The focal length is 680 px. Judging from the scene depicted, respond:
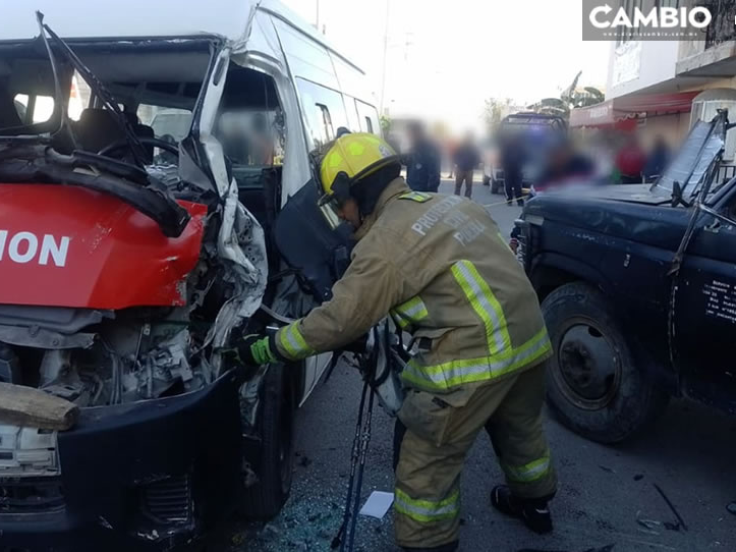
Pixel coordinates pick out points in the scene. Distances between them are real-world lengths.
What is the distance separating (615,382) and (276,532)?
2.00m

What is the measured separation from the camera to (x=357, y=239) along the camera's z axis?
2.86m

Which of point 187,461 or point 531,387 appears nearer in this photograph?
point 187,461

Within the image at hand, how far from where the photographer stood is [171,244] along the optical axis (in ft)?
8.20

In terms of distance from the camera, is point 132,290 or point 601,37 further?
point 601,37

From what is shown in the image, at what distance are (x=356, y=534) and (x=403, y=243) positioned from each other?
57.8 inches

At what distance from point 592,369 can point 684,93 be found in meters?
17.3

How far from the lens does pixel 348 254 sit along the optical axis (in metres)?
3.26

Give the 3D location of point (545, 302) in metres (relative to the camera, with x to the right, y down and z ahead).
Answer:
(1.12, 0.17, 4.30)

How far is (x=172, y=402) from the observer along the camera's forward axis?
2199mm

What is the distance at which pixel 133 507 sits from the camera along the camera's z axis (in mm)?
2203

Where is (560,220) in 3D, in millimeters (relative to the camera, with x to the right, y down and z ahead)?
(1171, -338, 4140)

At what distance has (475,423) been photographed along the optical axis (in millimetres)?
2546

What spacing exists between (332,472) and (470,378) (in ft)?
4.81

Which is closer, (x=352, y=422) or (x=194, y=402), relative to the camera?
(x=194, y=402)

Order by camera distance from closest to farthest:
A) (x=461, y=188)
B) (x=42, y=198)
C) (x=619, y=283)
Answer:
1. (x=42, y=198)
2. (x=619, y=283)
3. (x=461, y=188)

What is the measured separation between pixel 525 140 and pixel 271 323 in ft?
46.5

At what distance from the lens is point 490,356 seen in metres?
2.45

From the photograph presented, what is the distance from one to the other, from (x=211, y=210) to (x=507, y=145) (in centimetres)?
1393

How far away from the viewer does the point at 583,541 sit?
307 centimetres

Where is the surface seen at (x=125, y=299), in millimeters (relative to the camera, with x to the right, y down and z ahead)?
(-829, 82, 2310)

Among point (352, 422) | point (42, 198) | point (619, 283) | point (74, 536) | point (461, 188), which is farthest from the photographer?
point (461, 188)

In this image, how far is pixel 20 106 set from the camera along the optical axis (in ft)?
13.2
